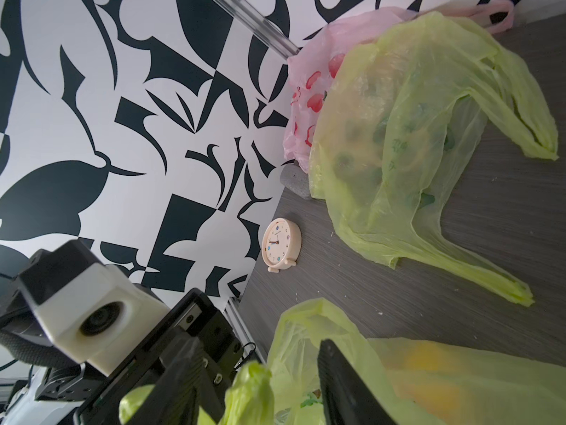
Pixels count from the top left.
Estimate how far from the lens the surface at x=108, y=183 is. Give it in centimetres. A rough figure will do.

54 cm

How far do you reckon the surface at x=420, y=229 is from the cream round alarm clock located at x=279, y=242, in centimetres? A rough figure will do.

33 cm

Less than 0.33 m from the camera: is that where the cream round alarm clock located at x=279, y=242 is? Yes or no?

no

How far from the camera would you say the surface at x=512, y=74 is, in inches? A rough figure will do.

12 in

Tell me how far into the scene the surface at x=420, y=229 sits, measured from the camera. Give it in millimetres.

384 mm

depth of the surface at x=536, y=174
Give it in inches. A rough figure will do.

12 in

